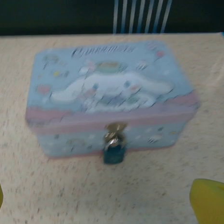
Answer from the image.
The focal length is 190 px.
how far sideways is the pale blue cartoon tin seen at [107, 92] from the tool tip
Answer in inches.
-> Right by 0.5in.
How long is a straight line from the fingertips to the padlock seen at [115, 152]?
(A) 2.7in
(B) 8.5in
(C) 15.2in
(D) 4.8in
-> (D)
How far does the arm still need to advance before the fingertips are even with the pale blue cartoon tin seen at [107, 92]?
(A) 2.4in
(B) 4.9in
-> (B)
